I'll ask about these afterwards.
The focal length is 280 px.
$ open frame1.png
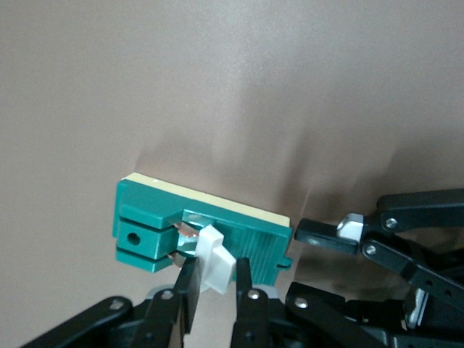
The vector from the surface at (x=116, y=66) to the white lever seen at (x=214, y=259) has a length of 14.0 cm.
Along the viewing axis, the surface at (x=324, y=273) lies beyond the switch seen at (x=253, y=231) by 2.9 cm.
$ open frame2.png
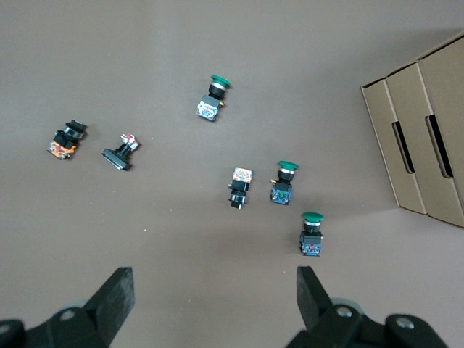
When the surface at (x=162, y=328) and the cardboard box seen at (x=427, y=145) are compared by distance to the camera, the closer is the cardboard box seen at (x=427, y=145).
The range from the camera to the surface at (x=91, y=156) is 54.8 cm.
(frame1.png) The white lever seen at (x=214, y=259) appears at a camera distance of 15.7 cm.
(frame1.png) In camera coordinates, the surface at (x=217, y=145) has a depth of 18.8 cm.
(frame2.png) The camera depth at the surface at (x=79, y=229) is 56.3 cm.
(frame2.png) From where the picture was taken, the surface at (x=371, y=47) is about 51.3 cm away.
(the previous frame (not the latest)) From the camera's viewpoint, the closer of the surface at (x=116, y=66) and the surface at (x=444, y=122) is the surface at (x=444, y=122).
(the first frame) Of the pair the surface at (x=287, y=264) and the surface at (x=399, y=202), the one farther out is the surface at (x=287, y=264).
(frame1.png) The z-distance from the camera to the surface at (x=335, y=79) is 16.4 cm.
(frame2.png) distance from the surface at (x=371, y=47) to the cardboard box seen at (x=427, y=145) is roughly 22.9 cm
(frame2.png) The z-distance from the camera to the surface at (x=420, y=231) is 54.0 cm.
